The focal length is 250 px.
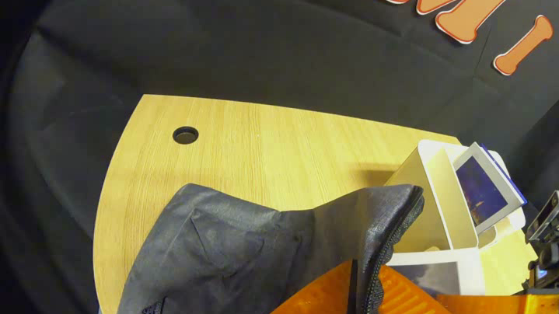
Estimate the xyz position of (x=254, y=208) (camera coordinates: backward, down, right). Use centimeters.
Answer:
(-40.6, 9.5, -4.4)

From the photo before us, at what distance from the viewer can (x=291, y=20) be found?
17.60 inches

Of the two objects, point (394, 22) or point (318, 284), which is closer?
point (318, 284)

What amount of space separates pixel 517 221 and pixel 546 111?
972 mm

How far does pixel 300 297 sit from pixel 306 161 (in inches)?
18.56

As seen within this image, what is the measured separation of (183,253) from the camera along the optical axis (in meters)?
0.318

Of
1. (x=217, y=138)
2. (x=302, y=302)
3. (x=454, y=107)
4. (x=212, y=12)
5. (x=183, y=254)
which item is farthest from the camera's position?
(x=454, y=107)

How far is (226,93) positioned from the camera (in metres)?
0.616

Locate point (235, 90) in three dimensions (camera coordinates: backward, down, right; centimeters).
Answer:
(-61.0, -18.7, -11.8)

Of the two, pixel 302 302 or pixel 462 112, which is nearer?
pixel 302 302

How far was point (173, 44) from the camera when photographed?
1.523ft

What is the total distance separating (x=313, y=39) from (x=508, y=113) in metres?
0.932

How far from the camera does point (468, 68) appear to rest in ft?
1.776

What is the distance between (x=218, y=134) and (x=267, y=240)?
0.994 feet

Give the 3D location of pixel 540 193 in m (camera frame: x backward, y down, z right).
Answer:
(-0.737, 0.213, 1.319)

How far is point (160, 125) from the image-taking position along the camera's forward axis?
0.537 m

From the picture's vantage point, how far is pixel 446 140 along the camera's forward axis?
2.632ft

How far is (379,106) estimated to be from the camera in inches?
27.18

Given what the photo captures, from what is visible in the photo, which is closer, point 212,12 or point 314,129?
point 212,12

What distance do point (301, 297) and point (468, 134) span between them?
3.687 feet

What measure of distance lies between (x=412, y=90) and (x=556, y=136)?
965 mm

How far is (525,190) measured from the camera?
831 millimetres

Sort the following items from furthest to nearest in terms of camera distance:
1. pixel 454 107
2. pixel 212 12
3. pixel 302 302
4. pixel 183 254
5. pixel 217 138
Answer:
pixel 454 107 > pixel 217 138 > pixel 212 12 > pixel 183 254 > pixel 302 302
